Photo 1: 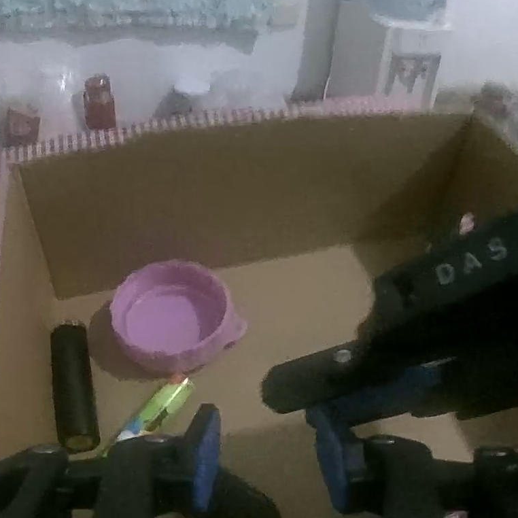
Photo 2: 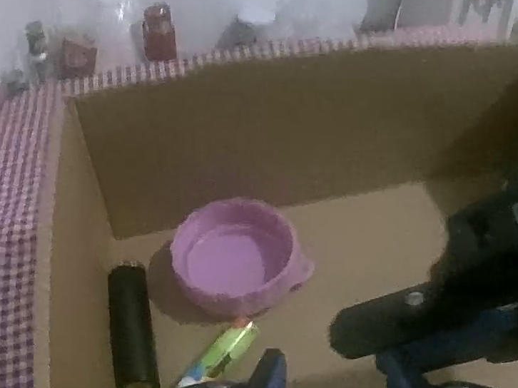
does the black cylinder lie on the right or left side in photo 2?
left

